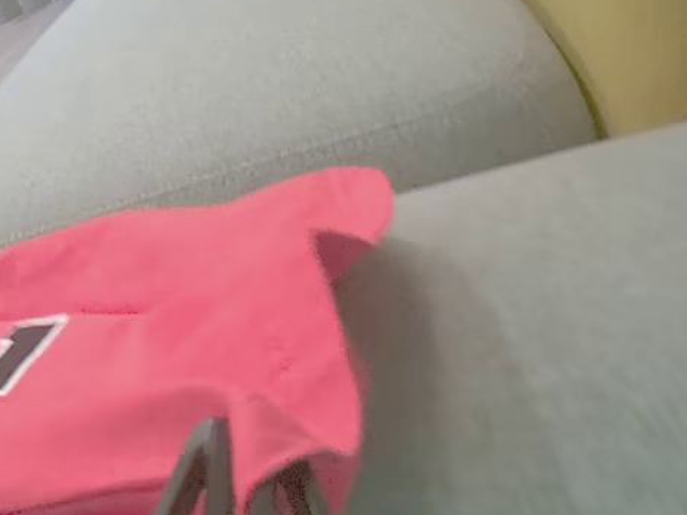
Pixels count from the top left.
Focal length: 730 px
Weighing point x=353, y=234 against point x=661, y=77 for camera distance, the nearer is point x=353, y=234.
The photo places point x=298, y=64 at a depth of 541 millimetres.
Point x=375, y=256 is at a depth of 270 millimetres.
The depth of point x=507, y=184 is 298 millimetres.
